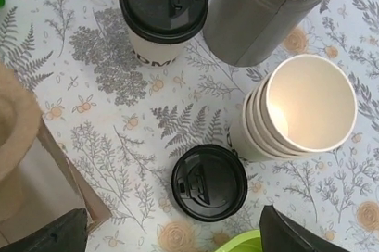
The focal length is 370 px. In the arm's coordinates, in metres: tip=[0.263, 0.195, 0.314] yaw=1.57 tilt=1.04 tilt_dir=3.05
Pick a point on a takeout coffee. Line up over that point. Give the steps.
Takeout coffee: at (163, 4)
Going straight down, the gripper lands at: (138, 224)
Gap right in the image: about 0.014 m
Gap up in the image: about 0.211 m
Image right, in the arm's axes = (cos(yaw), sin(yaw)) = (cos(1.57), sin(1.57)) = (0.001, 1.000)
Image up, in the arm's axes = (-sin(yaw), cos(yaw)) = (-1.000, 0.001)
Move = gap right * image right + gap up * image up = 0.014 * (0.001, 1.000) + 0.211 * (-1.000, 0.001) = (-0.211, 0.014) m
Goal = tip + move = (0.263, 0.195) + (-0.211, 0.014) = (0.052, 0.209) m
Distance to move = sqrt((-0.211)^2 + 0.014^2) = 0.211 m
Already lined up (within 0.02 m)? 0.211 >= 0.02, so no
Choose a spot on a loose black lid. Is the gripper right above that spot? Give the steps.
Loose black lid: at (210, 182)
Going straight down, the gripper lands at: (138, 224)
Gap right in the image: about 0.084 m
Gap up in the image: about 0.049 m
Image right, in the arm's axes = (cos(yaw), sin(yaw)) = (cos(1.57), sin(1.57)) = (0.001, 1.000)
Image up, in the arm's axes = (-sin(yaw), cos(yaw)) = (-1.000, 0.001)
Move = gap right * image right + gap up * image up = 0.084 * (0.001, 1.000) + 0.049 * (-1.000, 0.001) = (-0.049, 0.084) m
Goal = tip + move = (0.263, 0.195) + (-0.049, 0.084) = (0.214, 0.279) m
Distance to move = sqrt((-0.049)^2 + 0.084^2) = 0.097 m
Lined up (within 0.02 m)? 0.097 >= 0.02, so no
